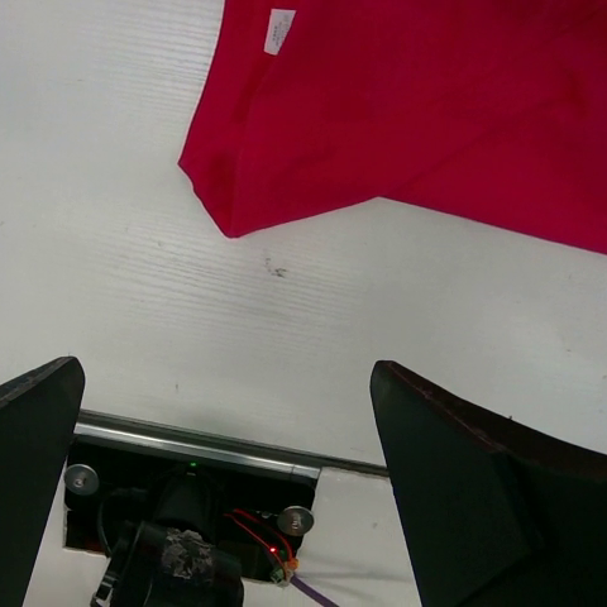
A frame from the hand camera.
| Euclidean distance to the white tag at (280, 30) from fingertips | 0.23 m |
